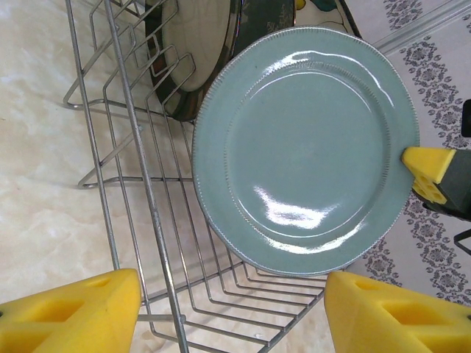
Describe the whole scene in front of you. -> A round blue-green plate with a beaded rim is in the middle of the view, above a metal wire rack that holds more dishes. The rack stands on a pale, marbled surface, with patterned grey-and-white tiling to the right. Yellow gripper fingers show at the bottom corners, and another yellow and black gripper part is at the plate's right edge.
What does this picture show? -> It shows a blue-green plate by a metal wire dish rack, with yellow gripper fingers at the edges of the view.
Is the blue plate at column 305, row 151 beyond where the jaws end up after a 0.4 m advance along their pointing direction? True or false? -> false
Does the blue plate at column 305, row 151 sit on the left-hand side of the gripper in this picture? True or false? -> false
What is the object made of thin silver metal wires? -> A dish rack
